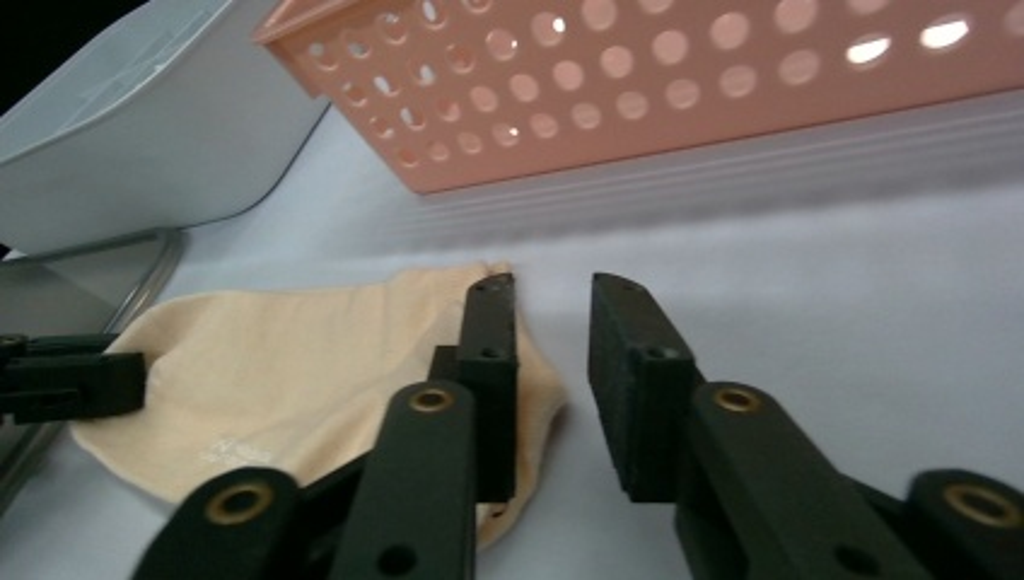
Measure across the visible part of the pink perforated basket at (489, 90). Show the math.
True span ~ 18.6 cm
Edges: (332, 96), (962, 96)
Apparent span = 962 - 332 = 630 px
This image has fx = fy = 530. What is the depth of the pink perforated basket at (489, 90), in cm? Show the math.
Depth = focal length * true span / apparent span = 530 * 18.6 / 630 = 15.6 cm
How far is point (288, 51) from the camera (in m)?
0.173
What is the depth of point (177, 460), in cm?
17.9
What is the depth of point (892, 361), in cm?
10.7
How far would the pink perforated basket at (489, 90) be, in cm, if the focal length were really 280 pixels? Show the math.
Depth = focal length * true span / apparent span = 280 * 18.6 / 630 = 8.3 cm
